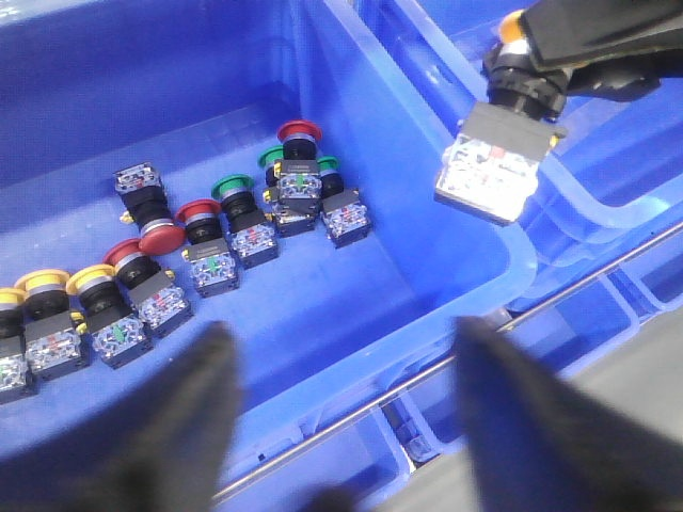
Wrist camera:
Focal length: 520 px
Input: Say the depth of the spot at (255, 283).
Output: The estimated depth of the spot at (255, 283) from the camera is 44.6 centimetres.
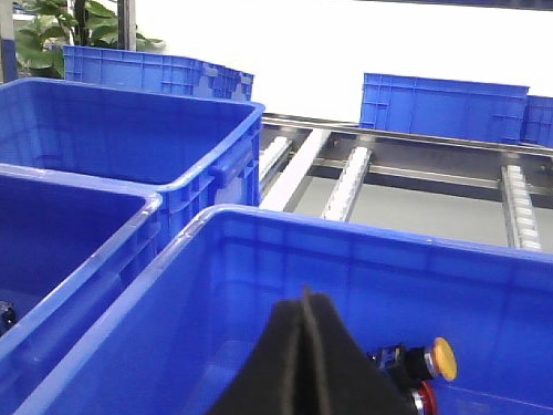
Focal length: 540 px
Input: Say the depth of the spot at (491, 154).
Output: The estimated depth of the spot at (491, 154) from the camera is 106.2 centimetres.
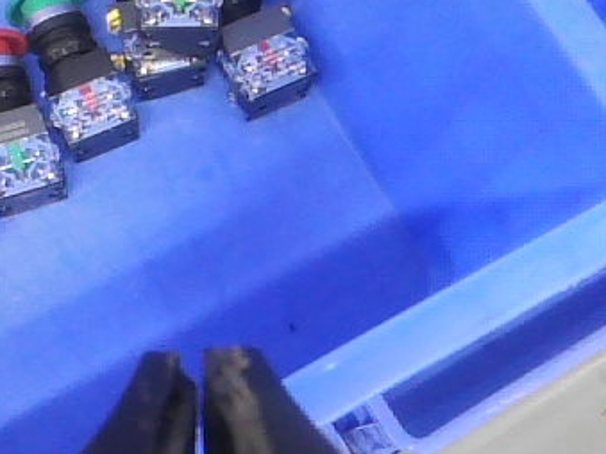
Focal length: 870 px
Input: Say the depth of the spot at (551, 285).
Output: The estimated depth of the spot at (551, 285) from the camera is 23.8 centimetres.
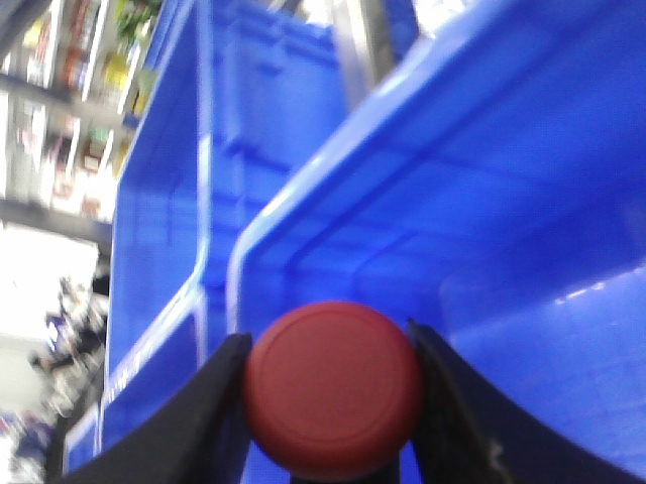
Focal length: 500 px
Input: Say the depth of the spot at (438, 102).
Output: The estimated depth of the spot at (438, 102) from the camera is 18.4 centimetres.
